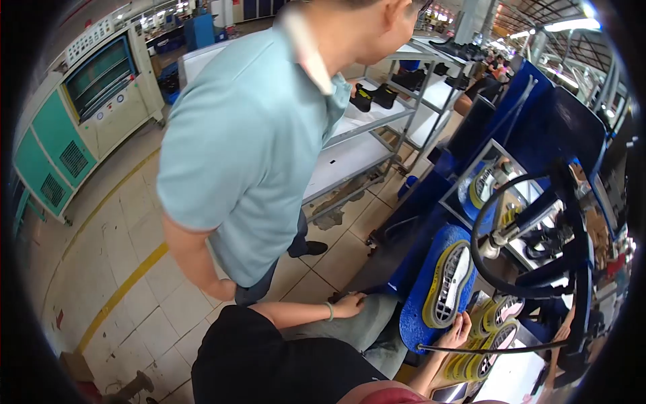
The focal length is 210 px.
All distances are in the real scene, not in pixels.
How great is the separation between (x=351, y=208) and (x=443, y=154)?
861 mm

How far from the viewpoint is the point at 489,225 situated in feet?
2.143

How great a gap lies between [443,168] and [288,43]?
2.782 ft

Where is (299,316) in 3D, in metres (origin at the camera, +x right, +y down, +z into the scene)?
(-0.065, 0.299, 0.426)

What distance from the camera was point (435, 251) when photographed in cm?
51.4

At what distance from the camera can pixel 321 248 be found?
1360 mm

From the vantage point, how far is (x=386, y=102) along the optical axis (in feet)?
3.568

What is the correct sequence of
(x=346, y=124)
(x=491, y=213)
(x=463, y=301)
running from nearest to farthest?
(x=463, y=301), (x=491, y=213), (x=346, y=124)

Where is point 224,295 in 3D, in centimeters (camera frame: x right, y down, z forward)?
(-28.4, 28.8, 46.7)

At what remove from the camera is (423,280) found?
0.465 metres

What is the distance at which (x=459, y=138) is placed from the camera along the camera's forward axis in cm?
68.3

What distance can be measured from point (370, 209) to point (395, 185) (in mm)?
363

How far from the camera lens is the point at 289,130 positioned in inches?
7.88

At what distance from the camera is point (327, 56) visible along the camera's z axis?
0.818 ft

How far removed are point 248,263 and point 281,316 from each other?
150mm

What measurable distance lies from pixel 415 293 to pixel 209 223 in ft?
1.598

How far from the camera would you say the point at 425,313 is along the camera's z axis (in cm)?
40.3

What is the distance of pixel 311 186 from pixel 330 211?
420 mm

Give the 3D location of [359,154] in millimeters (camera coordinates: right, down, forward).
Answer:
(229, -256, 1432)

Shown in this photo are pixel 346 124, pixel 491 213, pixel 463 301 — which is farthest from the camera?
pixel 346 124

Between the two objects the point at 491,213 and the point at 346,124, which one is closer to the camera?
the point at 491,213
